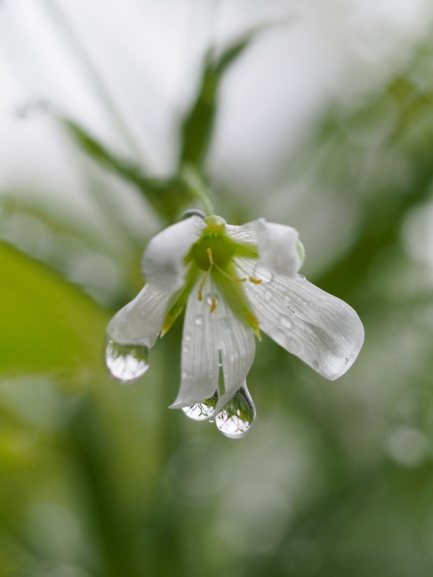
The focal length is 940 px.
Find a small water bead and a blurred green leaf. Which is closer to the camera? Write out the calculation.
Small water bead: at (236, 415), depth ≈ 6.8 cm
Blurred green leaf: at (207, 104), depth ≈ 9.2 cm
Comparison: 6.8 < 9.2
Closer: small water bead
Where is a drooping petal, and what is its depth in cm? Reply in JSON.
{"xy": [212, 347], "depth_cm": 7.5}
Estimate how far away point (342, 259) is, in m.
0.111
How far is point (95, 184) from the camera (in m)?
0.108
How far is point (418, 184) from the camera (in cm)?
10.9
